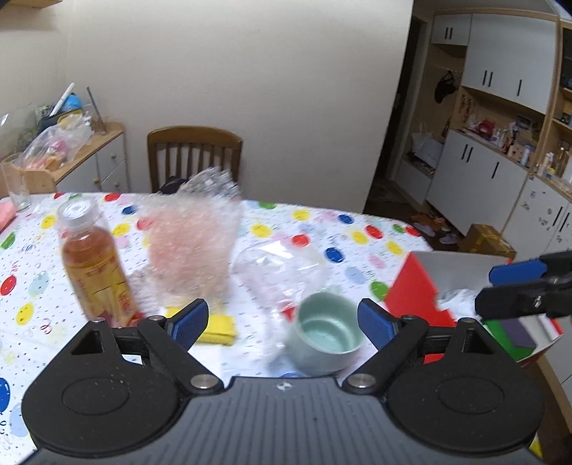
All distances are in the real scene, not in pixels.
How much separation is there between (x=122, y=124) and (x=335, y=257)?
3.720 ft

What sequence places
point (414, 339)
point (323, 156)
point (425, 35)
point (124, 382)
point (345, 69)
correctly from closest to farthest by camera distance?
point (124, 382) → point (414, 339) → point (345, 69) → point (323, 156) → point (425, 35)

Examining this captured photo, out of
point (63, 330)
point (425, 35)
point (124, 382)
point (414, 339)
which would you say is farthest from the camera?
point (425, 35)

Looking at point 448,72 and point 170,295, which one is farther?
point 448,72

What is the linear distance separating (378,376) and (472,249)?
2.05m

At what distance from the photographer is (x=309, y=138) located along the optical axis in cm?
122.3

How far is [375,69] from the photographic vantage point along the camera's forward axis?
1.04m

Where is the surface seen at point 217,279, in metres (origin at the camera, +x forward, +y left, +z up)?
(0.335, 0.084, -0.052)

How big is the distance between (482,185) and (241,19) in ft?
6.89

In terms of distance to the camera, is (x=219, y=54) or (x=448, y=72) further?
(x=448, y=72)

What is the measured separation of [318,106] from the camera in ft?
3.72

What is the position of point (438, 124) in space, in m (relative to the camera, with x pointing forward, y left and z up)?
(2.450, -1.764, 1.289)

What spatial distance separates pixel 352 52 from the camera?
3.242 feet

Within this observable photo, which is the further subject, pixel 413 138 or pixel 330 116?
pixel 413 138

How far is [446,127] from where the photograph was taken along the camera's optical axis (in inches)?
83.15

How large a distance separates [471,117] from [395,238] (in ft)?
8.01

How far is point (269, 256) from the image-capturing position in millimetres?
423

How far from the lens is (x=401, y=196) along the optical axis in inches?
112.42

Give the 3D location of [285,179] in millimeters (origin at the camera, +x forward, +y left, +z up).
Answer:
(1330, -14, 298)

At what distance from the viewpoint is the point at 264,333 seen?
343 millimetres

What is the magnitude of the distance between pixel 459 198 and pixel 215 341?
2443mm

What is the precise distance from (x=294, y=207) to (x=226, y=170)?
0.65 meters

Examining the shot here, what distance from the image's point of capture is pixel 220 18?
82.0cm
